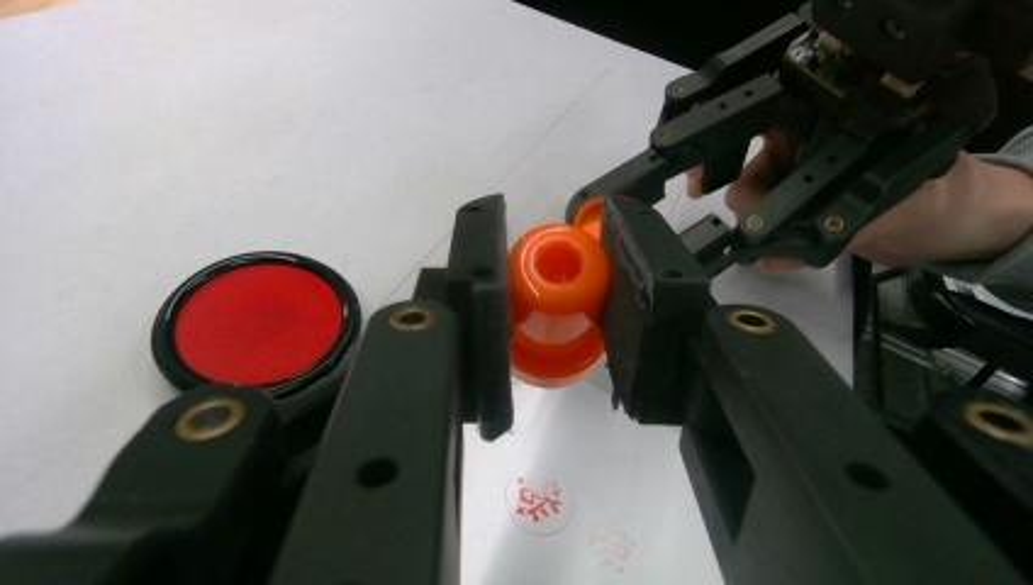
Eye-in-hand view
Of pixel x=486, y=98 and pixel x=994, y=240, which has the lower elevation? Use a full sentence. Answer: Of pixel x=486, y=98 and pixel x=994, y=240, pixel x=486, y=98 is lower.
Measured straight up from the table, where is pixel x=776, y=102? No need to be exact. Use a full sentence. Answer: Relative to the table, the height of pixel x=776, y=102 is 102 millimetres.
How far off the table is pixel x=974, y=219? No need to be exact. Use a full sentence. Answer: Measured up from the table, pixel x=974, y=219 is at 82 millimetres.
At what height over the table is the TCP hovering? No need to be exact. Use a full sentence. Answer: The tool tip's height over the table is 99 millimetres.
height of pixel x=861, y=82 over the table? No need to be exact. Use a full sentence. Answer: Relative to the table, the height of pixel x=861, y=82 is 119 millimetres.
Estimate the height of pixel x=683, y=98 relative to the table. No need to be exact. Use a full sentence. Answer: Pixel x=683, y=98 is 94 millimetres above the table.
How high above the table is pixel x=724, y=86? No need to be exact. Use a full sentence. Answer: Relative to the table, the height of pixel x=724, y=86 is 99 millimetres.
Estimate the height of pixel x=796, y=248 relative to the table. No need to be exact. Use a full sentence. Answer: Relative to the table, the height of pixel x=796, y=248 is 81 millimetres.
